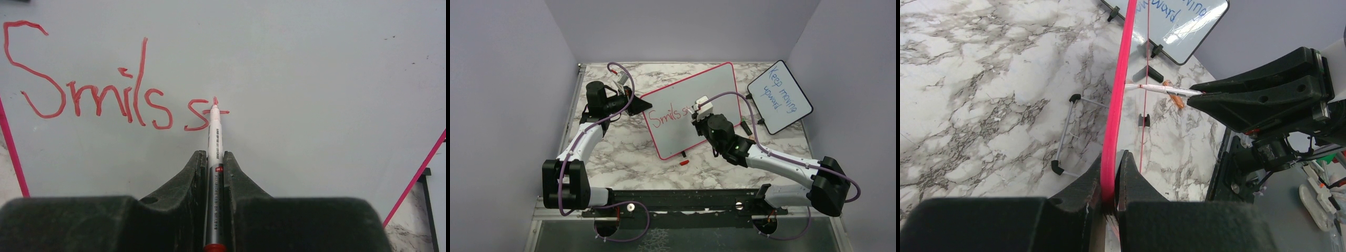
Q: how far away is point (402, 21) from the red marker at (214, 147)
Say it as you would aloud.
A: Eighteen centimetres.
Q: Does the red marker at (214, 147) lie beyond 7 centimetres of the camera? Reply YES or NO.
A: YES.
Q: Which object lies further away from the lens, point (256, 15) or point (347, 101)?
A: Point (347, 101).
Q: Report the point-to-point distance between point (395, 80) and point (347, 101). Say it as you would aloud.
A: Four centimetres.
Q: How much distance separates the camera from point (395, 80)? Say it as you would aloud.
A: Twenty centimetres.
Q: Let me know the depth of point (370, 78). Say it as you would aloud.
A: Twenty centimetres.
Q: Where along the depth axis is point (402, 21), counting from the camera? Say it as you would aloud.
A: Eighteen centimetres.
